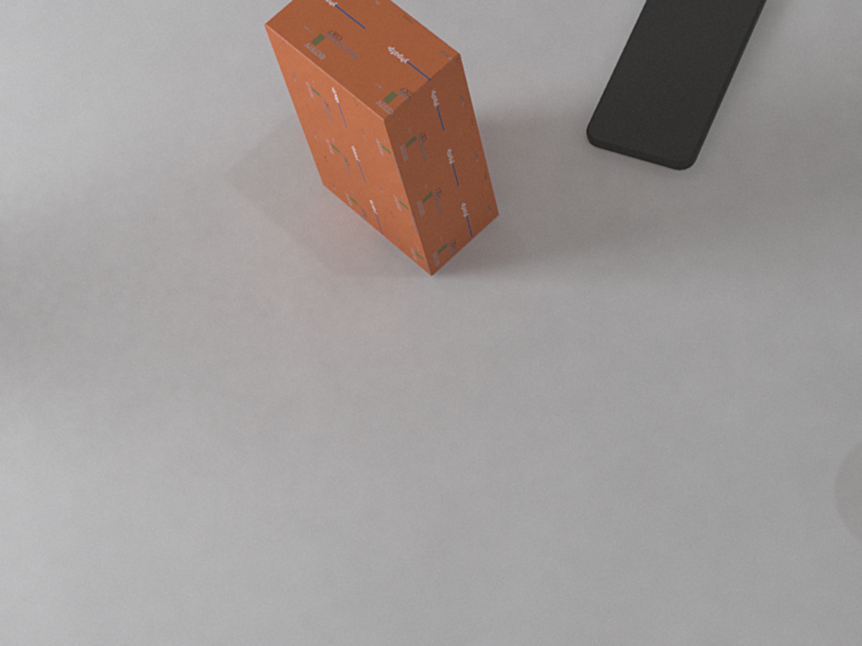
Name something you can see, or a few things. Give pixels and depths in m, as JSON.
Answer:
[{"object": "box", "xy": [387, 122], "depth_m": 1.258}]

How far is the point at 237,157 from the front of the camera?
1481 mm

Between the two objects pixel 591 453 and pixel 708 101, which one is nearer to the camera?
pixel 591 453

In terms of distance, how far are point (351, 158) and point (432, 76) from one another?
11.6 centimetres

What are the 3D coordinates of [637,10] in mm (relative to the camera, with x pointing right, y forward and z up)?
(141, 1488, 214)

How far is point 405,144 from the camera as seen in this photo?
128.7 centimetres

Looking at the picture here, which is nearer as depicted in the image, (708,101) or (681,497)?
(681,497)

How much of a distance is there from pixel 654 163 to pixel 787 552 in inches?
11.22

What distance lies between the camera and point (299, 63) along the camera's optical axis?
130.1 cm

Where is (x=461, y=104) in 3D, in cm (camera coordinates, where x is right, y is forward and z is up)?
(1.8, 130.5, 13.1)

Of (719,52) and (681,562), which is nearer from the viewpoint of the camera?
(681,562)

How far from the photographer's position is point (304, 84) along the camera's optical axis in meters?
1.325

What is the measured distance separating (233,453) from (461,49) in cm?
33.0

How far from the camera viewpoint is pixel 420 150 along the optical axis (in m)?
1.304

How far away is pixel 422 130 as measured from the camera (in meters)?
1.291

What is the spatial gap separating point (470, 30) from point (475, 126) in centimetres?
18.7

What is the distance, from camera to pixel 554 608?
1.291m

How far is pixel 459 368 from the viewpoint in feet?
4.521
